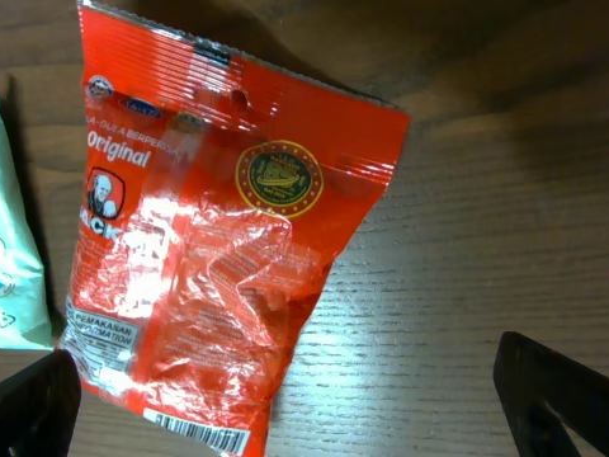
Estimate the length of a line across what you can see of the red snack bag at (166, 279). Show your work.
True span ≈ 14.0 cm
Endpoints: (121, 405), (248, 56)
Span in the image = sqrt((248 - 121)^2 + (405 - 56)^2) = 371 px
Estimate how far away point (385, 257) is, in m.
0.158
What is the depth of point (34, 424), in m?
0.080
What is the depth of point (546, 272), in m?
0.145
